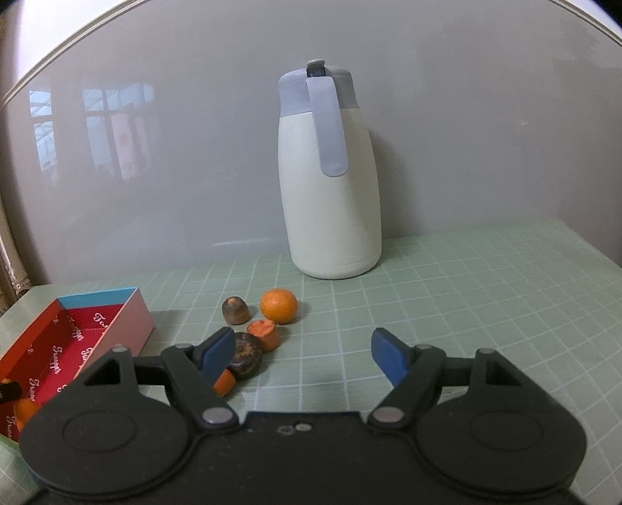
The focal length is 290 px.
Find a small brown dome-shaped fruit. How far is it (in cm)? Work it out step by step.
Position in the image: (236, 312)
Edge pixels: (232, 296), (239, 324)
Size in pixels = √((239 − 232)² + (324 − 296)²) = 29 px
Physical size ≈ 3.3 cm
Distance from the camera = focal length × physical size ÷ size in pixels = 290 × 3.3 ÷ 29 = 33.0 cm
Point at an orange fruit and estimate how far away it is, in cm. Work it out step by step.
Position in the image: (279, 304)
Edge pixels: (262, 295), (295, 314)
Size in pixels = √((295 − 262)² + (314 − 295)²) = 38 px
Physical size ≈ 4.0 cm
Distance from the camera = focal length × physical size ÷ size in pixels = 290 × 4.0 ÷ 38 = 30.5 cm
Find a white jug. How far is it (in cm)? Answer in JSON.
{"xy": [327, 165], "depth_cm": 26.9}
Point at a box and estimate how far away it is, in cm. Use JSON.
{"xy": [76, 328], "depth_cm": 33.0}
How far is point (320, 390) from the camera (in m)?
0.224
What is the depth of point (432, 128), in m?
0.404
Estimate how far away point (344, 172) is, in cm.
26.9
